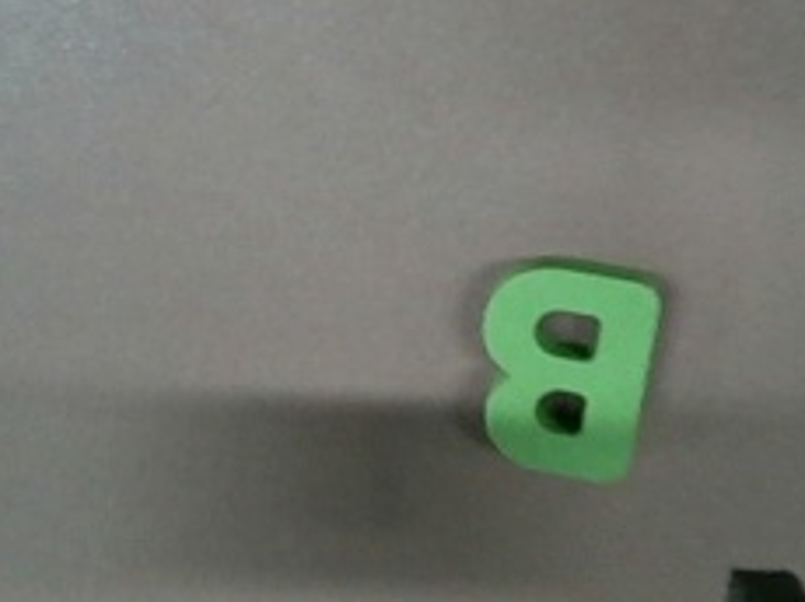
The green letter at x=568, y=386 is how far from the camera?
20.5 centimeters

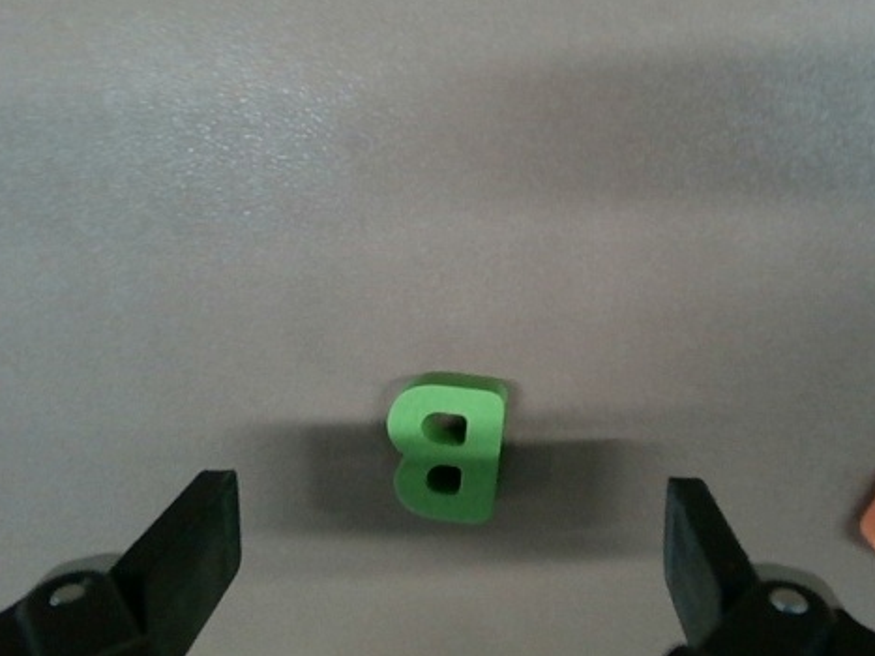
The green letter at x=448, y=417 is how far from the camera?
16.5 centimeters

